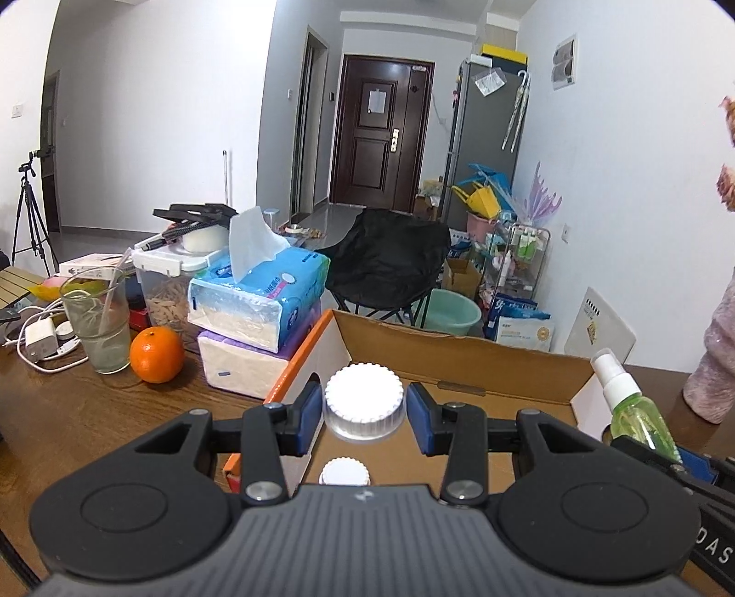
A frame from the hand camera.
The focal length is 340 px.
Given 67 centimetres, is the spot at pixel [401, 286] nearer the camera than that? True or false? False.
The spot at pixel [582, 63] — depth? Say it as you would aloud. One hundred twenty-three centimetres.
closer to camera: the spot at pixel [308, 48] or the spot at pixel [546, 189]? The spot at pixel [546, 189].
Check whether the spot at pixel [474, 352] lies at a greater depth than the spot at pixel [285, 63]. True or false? False.
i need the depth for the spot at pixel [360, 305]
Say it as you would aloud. One hundred thirty-nine centimetres.
